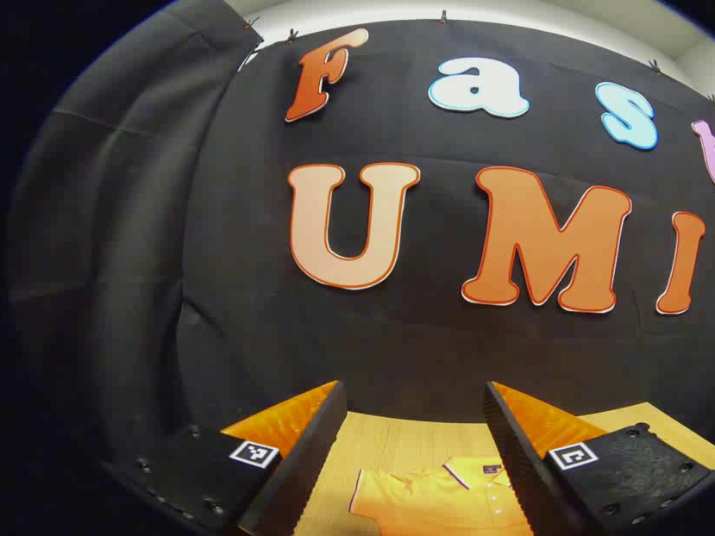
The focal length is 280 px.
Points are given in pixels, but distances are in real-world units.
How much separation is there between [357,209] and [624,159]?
0.629m

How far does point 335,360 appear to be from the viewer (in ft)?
2.161

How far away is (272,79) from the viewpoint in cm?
64.7

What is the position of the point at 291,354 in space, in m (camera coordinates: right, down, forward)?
(-0.184, 0.258, 0.694)

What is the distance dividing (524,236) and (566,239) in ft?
0.298

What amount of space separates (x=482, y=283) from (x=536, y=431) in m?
0.486

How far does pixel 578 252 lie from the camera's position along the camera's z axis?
0.422 metres

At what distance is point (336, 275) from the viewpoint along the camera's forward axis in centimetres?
62.4

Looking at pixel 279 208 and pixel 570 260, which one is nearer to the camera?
pixel 570 260

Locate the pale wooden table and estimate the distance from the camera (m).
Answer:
(398, 443), 0.510 m

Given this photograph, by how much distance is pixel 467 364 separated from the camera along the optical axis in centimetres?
55.4

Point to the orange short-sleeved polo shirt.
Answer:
(442, 511)

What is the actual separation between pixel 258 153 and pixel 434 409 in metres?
0.887

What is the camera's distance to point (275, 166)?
0.664m

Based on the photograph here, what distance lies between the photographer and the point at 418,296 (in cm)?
57.3

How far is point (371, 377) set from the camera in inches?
24.99

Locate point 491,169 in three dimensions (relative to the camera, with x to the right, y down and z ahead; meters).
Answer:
(0.262, -0.233, 0.480)

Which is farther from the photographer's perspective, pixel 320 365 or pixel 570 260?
pixel 320 365
